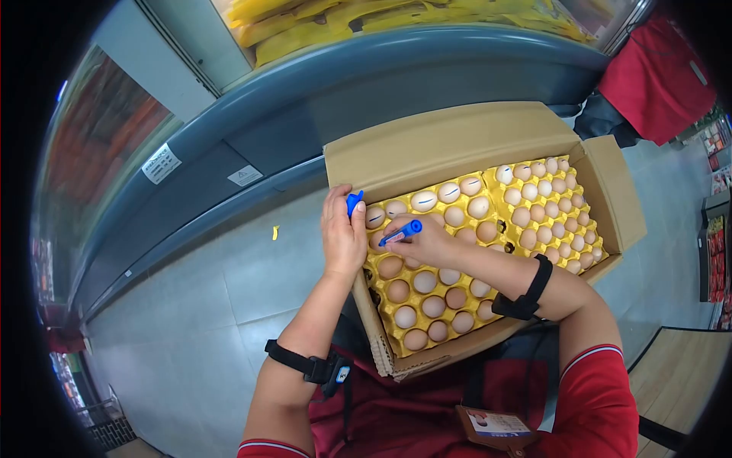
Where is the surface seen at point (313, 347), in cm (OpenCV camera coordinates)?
(-9.7, 13.7, 26.5)

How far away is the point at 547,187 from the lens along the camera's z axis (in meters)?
0.457

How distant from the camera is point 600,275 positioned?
1.129 feet

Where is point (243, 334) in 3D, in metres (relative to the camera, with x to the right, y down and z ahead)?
(-0.561, 0.366, 0.720)

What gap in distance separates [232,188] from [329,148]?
0.253m

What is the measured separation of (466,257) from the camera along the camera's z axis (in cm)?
31.9

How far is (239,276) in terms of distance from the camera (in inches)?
28.56

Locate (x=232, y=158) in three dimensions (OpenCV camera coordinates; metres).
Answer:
(-0.310, -0.158, 0.367)

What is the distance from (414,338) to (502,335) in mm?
163

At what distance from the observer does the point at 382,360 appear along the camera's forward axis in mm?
344

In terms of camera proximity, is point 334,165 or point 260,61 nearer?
point 260,61

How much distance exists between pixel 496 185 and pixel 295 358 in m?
0.496

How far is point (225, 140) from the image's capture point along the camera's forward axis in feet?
0.998

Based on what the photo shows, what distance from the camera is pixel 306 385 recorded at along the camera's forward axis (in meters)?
0.240

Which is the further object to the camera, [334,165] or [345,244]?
[334,165]

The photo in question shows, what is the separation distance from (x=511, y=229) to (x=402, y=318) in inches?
11.40

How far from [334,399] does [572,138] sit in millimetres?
824

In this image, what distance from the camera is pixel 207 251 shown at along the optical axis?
2.452 ft

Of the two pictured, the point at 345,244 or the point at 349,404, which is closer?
the point at 345,244

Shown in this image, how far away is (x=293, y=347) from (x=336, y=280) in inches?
4.35

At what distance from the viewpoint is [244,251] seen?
740 mm
